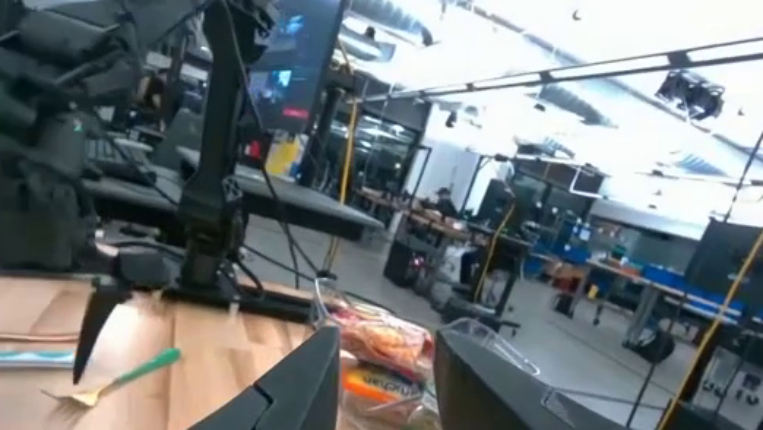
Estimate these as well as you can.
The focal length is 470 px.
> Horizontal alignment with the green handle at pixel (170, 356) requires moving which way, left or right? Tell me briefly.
To grasp the green handle at pixel (170, 356), the jaws have to slide left.
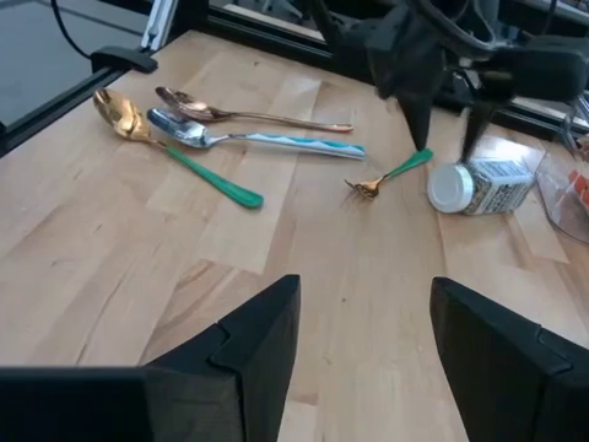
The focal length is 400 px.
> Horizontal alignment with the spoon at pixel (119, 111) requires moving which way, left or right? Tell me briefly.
To grasp the spoon at pixel (119, 111), the jaws have to slide left.
